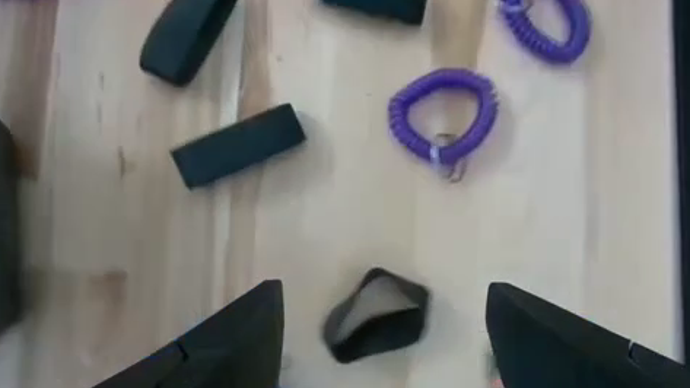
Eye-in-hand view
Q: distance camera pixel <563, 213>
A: Around 0.237 m
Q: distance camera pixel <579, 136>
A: Around 0.245 m
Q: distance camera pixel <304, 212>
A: Around 0.224 m
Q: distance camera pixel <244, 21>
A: Around 0.236 m
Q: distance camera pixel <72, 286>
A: Around 0.207 m
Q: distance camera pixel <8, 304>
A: Around 0.189 m
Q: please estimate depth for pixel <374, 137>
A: Around 0.233 m
